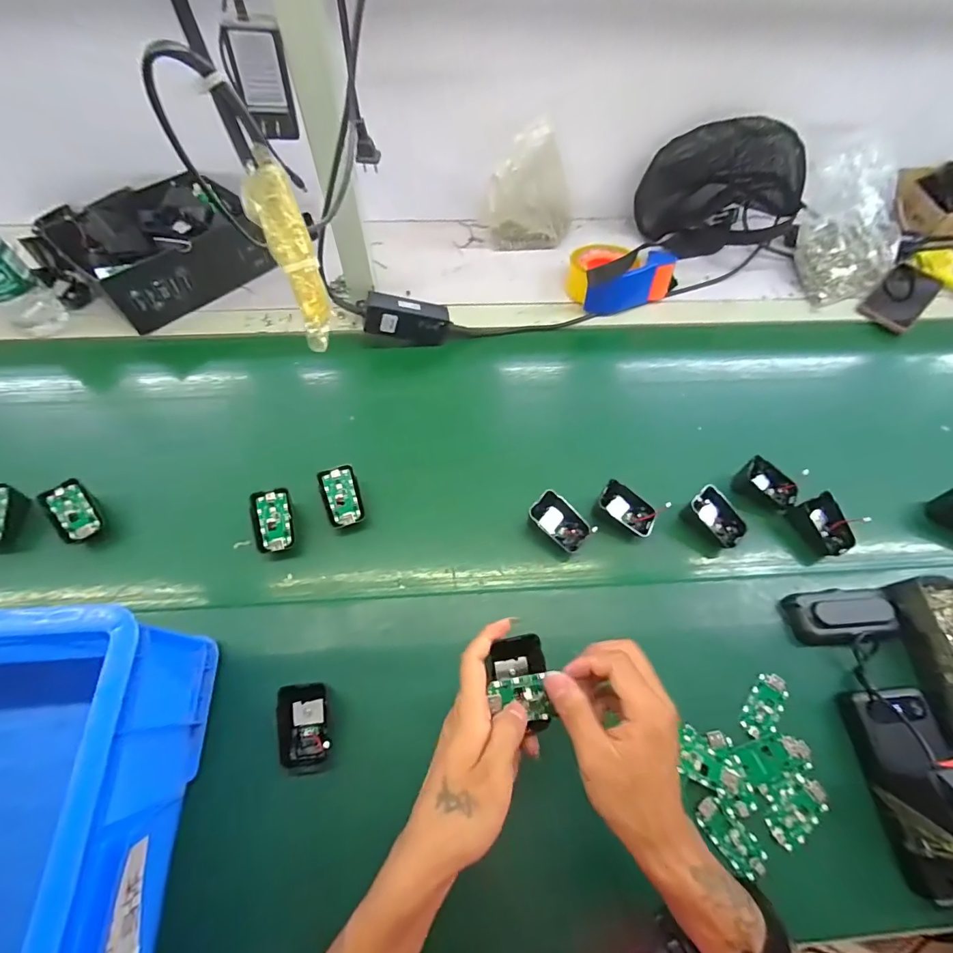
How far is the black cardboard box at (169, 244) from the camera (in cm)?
66.7
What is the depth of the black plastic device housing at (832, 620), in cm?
46.7
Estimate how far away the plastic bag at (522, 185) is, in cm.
71.4
